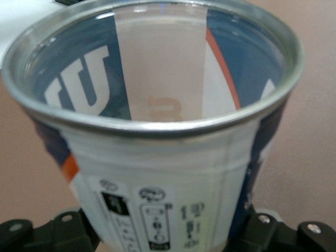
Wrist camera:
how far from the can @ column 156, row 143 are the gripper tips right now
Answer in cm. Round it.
Around 11 cm, I'd say.
